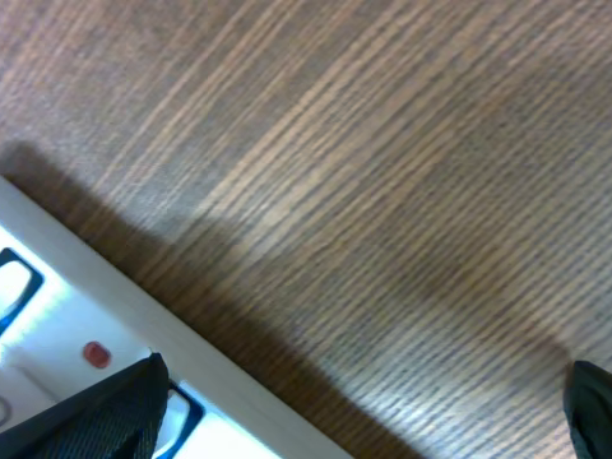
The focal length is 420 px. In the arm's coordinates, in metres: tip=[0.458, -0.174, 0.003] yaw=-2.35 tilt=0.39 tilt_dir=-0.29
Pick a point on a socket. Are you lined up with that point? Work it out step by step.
Socket: at (40, 320)
Where the gripper would land: (376, 358)
Gap right in the picture ≈ -0.083 m
Gap up in the picture ≈ 0.011 m
Picture right, in the arm's axes = (cos(yaw), sin(yaw)) = (cos(-2.35), sin(-2.35)) = (-0.703, -0.711)
Picture up, in the arm's axes = (-sin(yaw), cos(yaw)) = (0.711, -0.703)
Move = gap right × picture right + gap up × picture up = -0.083 × (-0.703, -0.711) + 0.011 × (0.711, -0.703) = (0.066, 0.051) m
Goal = tip + move = (0.458, -0.174) + (0.066, 0.051) = (0.524, -0.123) m
Length of the move = √(0.066² + 0.051²) = 0.083 m
Lined up (within 0.02 m)? 0.083 ≥ 0.02, so no
